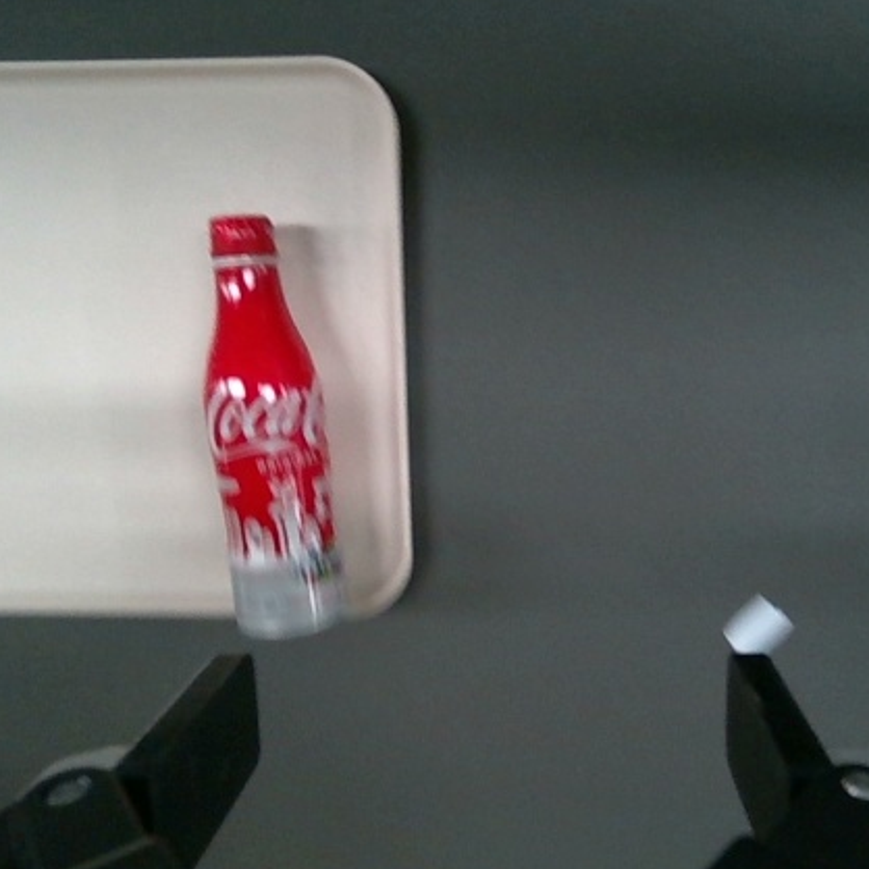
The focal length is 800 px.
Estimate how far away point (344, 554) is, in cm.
40.7
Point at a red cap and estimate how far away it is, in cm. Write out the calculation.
Pixel: (244, 231)
Edges: (210, 236), (273, 233)
Size in pixels = √((273 - 210)² + (236 - 233)²) = 63 px
Real size ≈ 2.6 cm
Distance = focal length · real size / size in pixels = 800 · 2.6 / 63 = 33.0 cm
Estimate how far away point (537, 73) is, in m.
0.37
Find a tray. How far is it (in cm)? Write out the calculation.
Pixel: (40, 196)
Edges: (135, 63), (135, 614)
Size in pixels = 614 - 63 = 551 px
Real size ≈ 27.4 cm
Distance = focal length · real size / size in pixels = 800 · 27.4 / 551 = 39.8 cm
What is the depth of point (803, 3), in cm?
36.3
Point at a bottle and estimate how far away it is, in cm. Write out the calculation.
Pixel: (262, 387)
Edges: (238, 214), (293, 635)
Size in pixels = √((293 - 238)² + (635 - 214)²) = 425 px
Real size ≈ 19.0 cm
Distance = focal length · real size / size in pixels = 800 · 19.0 / 425 = 35.8 cm
